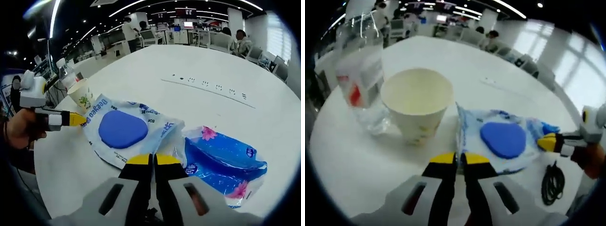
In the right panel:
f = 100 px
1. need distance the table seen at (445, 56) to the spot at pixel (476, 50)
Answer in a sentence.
I'd say 41.0 cm.
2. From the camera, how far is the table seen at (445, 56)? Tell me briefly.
37.6 cm.
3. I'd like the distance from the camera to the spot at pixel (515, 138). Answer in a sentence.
I'd estimate 16.9 cm.
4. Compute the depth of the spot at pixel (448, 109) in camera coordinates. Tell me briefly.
18.8 cm from the camera.
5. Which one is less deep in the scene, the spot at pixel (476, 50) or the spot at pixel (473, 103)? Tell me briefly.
Closer: the spot at pixel (473, 103)
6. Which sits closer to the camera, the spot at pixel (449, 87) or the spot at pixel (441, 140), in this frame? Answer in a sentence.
That would be the spot at pixel (449, 87).
